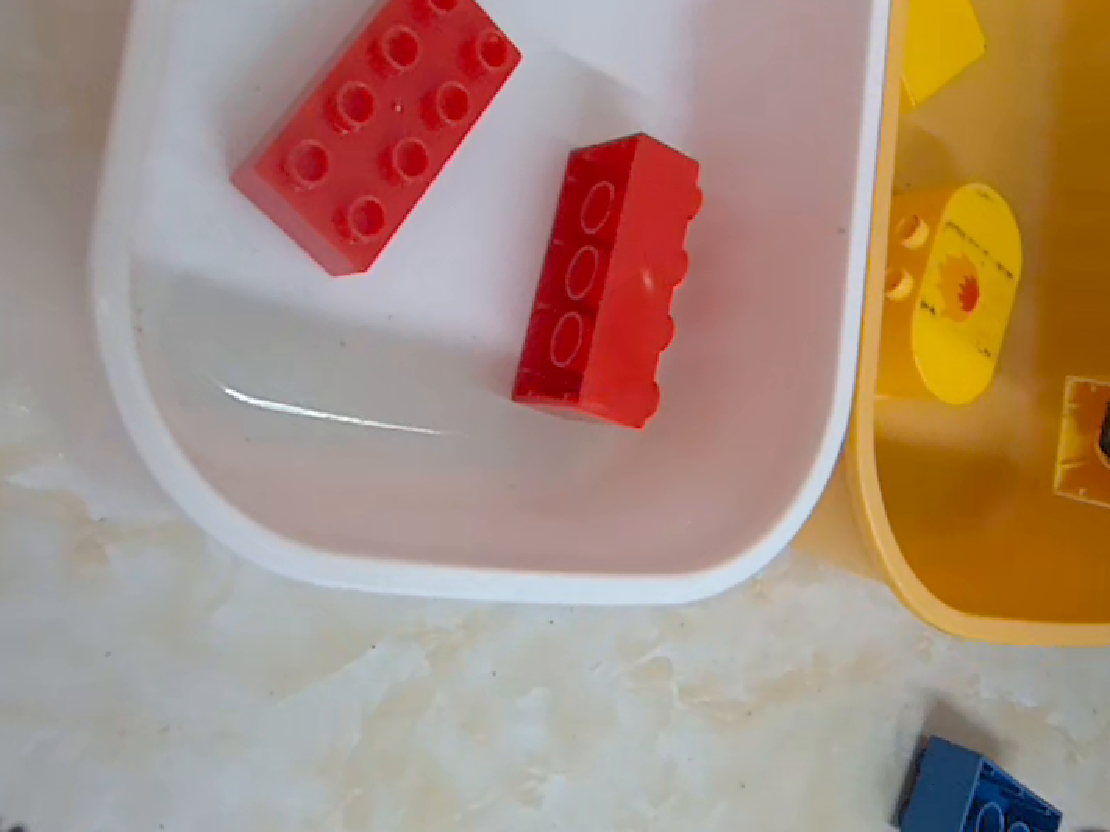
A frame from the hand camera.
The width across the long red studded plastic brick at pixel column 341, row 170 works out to 3.1 cm.
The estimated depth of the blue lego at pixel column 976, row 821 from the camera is 32.2 cm.
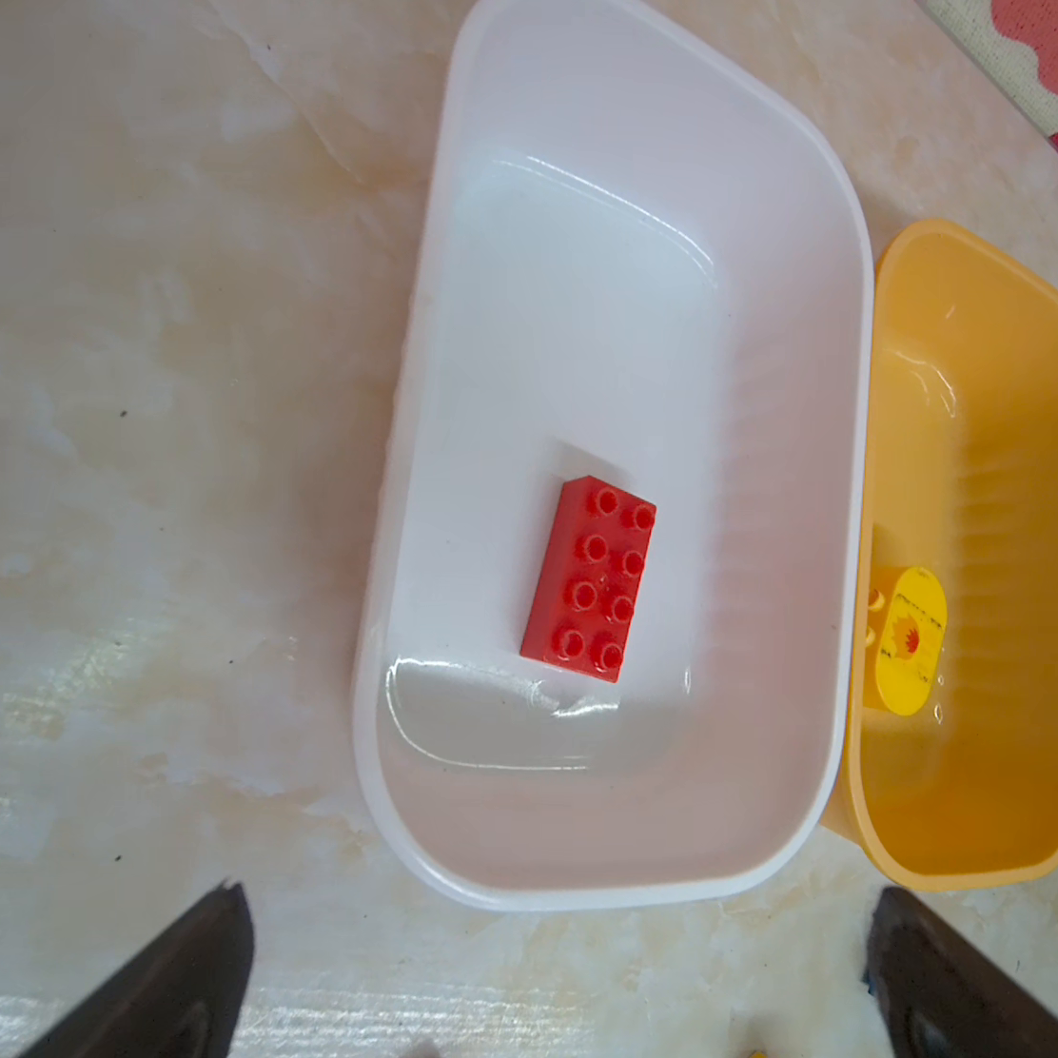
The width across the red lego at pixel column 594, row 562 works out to 3.6 cm.
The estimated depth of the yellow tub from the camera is 31.6 cm.
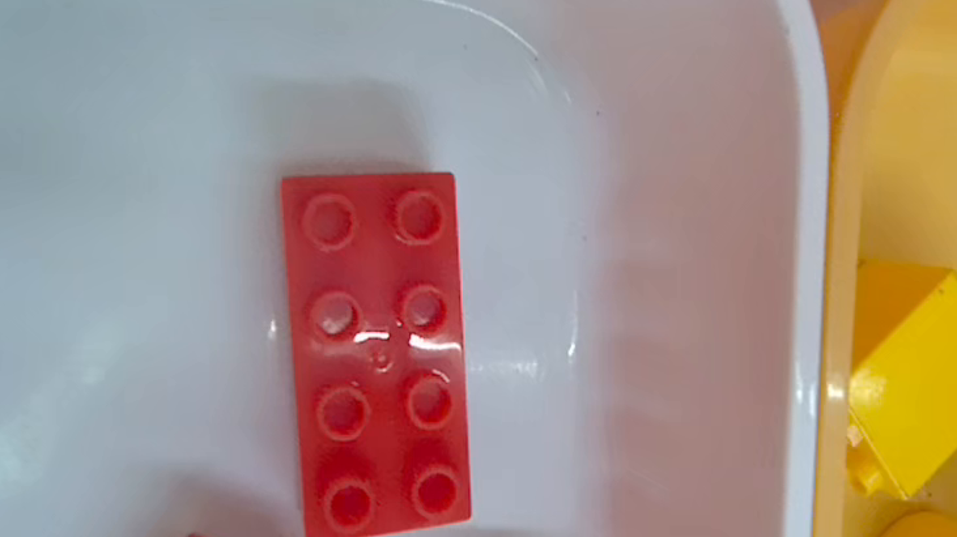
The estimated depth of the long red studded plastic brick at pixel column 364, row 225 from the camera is 16.1 cm.
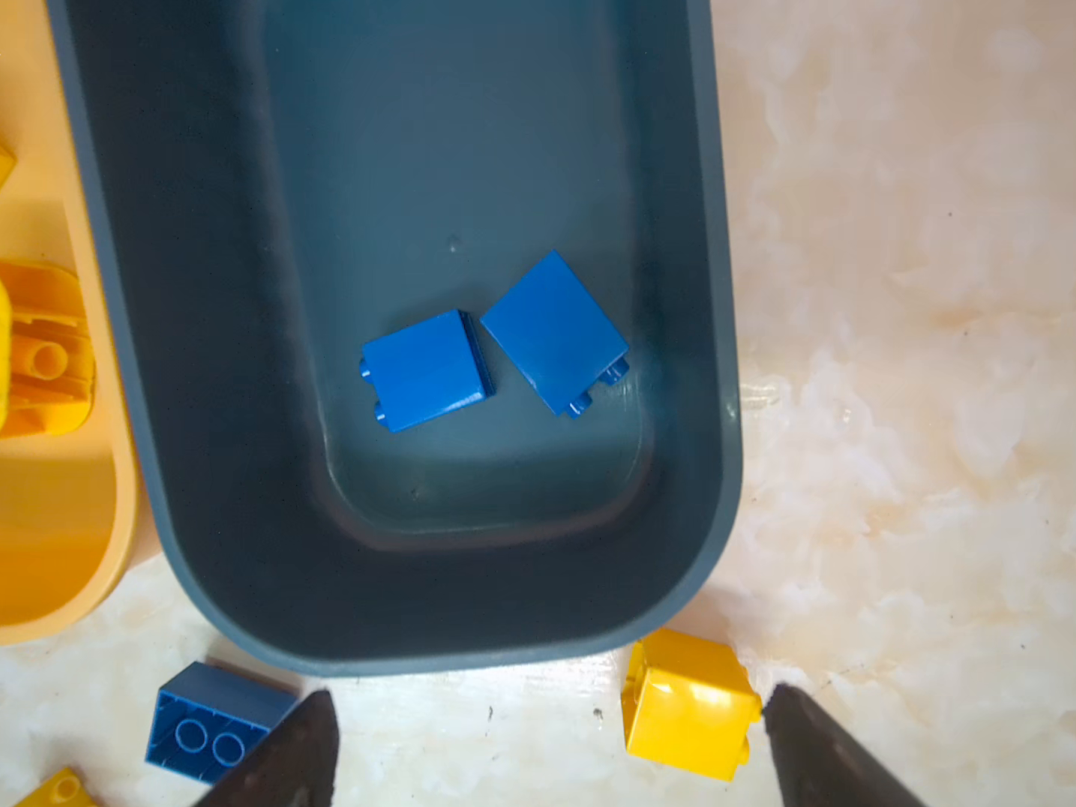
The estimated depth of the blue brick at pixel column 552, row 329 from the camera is 16.0 cm.
